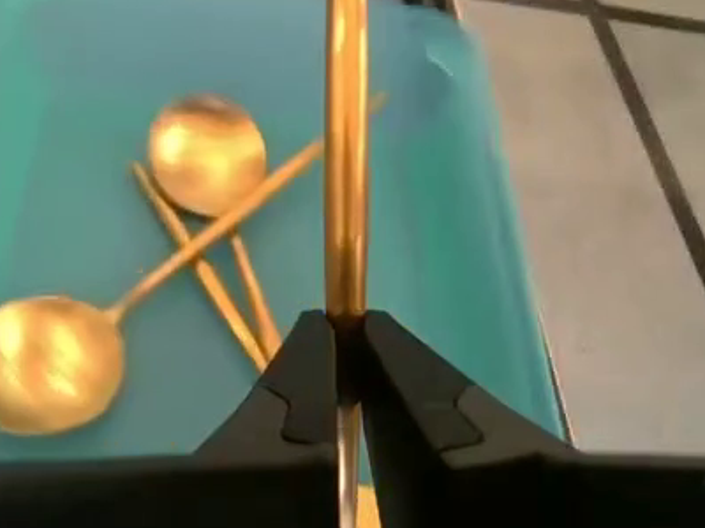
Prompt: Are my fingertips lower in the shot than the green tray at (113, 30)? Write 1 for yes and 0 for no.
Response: 1.

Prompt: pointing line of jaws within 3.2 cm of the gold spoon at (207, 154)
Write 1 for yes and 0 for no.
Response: 0

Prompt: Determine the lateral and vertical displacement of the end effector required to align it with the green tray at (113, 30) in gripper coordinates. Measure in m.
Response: In the gripper's own frame, pointing the fingers straight at the green tray at (113, 30) calls for a shift of 0.080 m to the left and 0.059 m up.

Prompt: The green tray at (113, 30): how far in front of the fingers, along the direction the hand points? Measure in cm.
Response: Depth-wise, along the approach, the green tray at (113, 30) lies in front of the fingers by 15.3 cm.

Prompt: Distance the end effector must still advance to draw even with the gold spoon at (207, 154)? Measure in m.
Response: Counting only the direction the gripper points, the gold spoon at (207, 154) is ahead of the jaw tips by 0.137 m.

